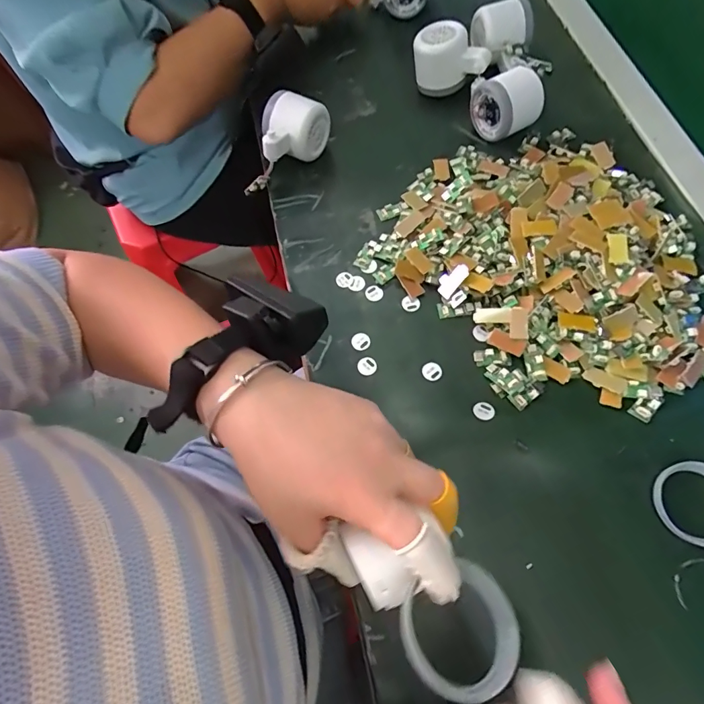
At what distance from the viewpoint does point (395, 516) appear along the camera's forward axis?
212mm

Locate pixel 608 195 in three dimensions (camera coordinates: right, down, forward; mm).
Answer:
(251, -153, 422)

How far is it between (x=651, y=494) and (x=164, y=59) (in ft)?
1.99

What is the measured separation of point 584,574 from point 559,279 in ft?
0.79

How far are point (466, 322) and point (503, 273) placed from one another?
0.06 metres

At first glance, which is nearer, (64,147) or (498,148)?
(498,148)

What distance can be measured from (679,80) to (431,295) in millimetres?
920

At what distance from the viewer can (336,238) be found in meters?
0.44

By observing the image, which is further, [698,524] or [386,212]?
[386,212]

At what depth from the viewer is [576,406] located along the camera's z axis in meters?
0.36

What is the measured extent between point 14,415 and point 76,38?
1.301ft

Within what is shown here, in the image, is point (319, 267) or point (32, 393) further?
point (319, 267)

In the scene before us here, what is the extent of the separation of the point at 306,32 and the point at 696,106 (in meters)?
0.84

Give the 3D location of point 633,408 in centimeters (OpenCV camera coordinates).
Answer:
(22.9, 4.6, 35.0)

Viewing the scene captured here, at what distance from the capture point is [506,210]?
41.9 cm

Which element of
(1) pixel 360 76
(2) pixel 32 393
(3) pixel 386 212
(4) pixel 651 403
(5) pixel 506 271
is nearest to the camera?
(2) pixel 32 393

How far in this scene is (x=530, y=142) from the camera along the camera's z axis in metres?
0.48

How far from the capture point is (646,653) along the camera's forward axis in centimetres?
29.6

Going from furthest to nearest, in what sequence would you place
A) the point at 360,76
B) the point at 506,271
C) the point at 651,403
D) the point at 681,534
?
the point at 360,76
the point at 506,271
the point at 651,403
the point at 681,534

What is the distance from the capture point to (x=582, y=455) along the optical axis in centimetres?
34.0

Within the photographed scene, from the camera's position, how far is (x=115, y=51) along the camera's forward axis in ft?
1.43

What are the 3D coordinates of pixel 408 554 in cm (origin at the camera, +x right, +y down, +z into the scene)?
(2.7, 9.7, 20.7)

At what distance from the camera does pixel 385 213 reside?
0.45m
